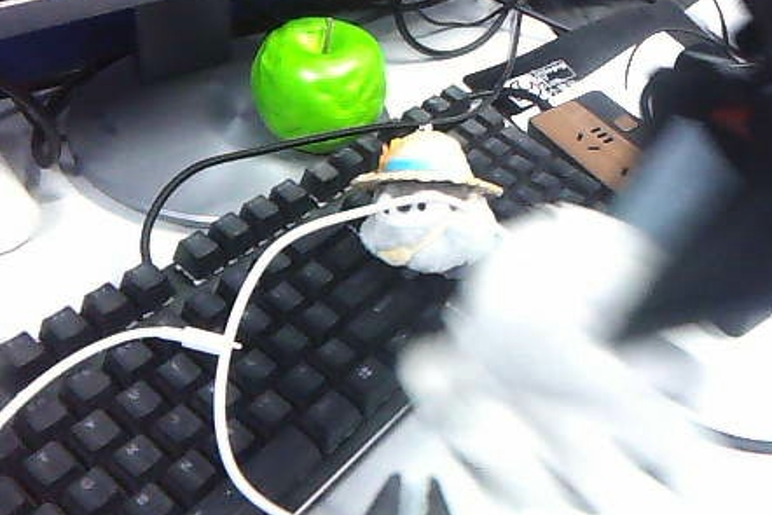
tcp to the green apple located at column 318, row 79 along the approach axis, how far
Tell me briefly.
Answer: 35.9 cm along the approach axis.
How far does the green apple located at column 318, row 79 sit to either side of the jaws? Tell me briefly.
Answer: Estimate: 9.3 cm left.
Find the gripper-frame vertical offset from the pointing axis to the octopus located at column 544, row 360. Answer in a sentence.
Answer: Go 5.8 cm down.
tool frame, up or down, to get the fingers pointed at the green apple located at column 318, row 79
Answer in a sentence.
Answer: Move down.
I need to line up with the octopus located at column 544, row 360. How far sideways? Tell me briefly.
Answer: Should be 2.2 cm right.
